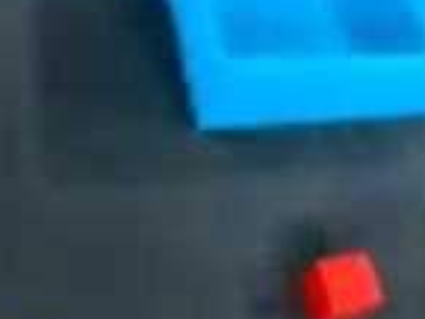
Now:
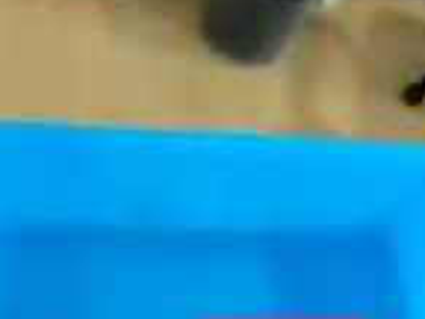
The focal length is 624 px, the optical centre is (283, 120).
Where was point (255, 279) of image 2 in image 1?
out of view
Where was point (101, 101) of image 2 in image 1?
hidden
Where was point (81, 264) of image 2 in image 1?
out of view
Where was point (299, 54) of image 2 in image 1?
out of view
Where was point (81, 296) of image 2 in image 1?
out of view
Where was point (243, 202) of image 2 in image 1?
out of view
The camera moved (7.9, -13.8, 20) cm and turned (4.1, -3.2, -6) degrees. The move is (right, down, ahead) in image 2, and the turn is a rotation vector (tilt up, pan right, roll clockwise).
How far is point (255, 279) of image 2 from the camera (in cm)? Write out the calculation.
In image 1: out of view, so can't triangulate
Depth by eye ≈ 29.5 cm
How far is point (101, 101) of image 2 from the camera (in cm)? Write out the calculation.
In image 1: hidden, so can't triangulate
Depth by eye ≈ 119.2 cm
